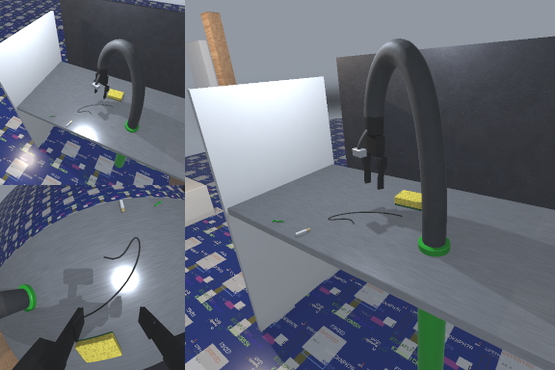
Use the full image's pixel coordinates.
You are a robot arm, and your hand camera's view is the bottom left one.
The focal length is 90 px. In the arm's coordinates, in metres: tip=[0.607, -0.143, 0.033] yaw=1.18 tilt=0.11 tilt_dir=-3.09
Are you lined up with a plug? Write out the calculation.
Plug: at (121, 205)
Spot straight below the gripper: (110, 299)
Offset right in the picture ~ 0.035 m
Offset up in the picture ~ 0.254 m
Picture right, in the arm's axes = (cos(yaw), sin(yaw)) = (cos(1.18), sin(1.18)) = (0.381, 0.925)
Picture up, in the arm's axes = (-sin(yaw), cos(yaw)) = (-0.925, 0.381)
Move = offset right * picture right + offset up * picture up = 0.035 * (0.381, 0.925) + 0.254 * (-0.925, 0.381) = (-0.222, 0.129) m
New position = tip + move = (0.607, -0.143) + (-0.222, 0.129) = (0.385, -0.014) m
Distance to move = sqrt((-0.222)**2 + 0.129**2) = 0.257 m
Lined up (within 0.02 m)? 0.257 >= 0.02, so no
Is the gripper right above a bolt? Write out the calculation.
Bolt: at (158, 203)
Spot straight below the gripper: (110, 299)
Offset right in the picture ~ 0.164 m
Offset up in the picture ~ 0.299 m
Picture right, in the arm's axes = (cos(yaw), sin(yaw)) = (cos(1.18), sin(1.18)) = (0.381, 0.925)
Picture up, in the arm's axes = (-sin(yaw), cos(yaw)) = (-0.925, 0.381)
Move = offset right * picture right + offset up * picture up = 0.164 * (0.381, 0.925) + 0.299 * (-0.925, 0.381) = (-0.214, 0.266) m
New position = tip + move = (0.607, -0.143) + (-0.214, 0.266) = (0.393, 0.123) m
Distance to move = sqrt((-0.214)**2 + 0.266**2) = 0.341 m
Lined up (within 0.02 m)? 0.341 >= 0.02, so no
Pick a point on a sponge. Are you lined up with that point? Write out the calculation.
Sponge: at (99, 347)
Spot straight below the gripper: (110, 299)
Offset right in the picture ~ -0.027 m
Offset up in the picture ~ -0.124 m
Picture right, in the arm's axes = (cos(yaw), sin(yaw)) = (cos(1.18), sin(1.18)) = (0.381, 0.925)
Picture up, in the arm's axes = (-sin(yaw), cos(yaw)) = (-0.925, 0.381)
Move = offset right * picture right + offset up * picture up = -0.027 * (0.381, 0.925) + (-0.124) * (-0.925, 0.381) = (0.104, -0.072) m
New position = tip + move = (0.607, -0.143) + (0.104, -0.072) = (0.711, -0.215) m
Distance to move = sqrt(0.104**2 + (-0.072)**2) = 0.126 m
Lined up (within 0.02 m)? 0.126 >= 0.02, so no
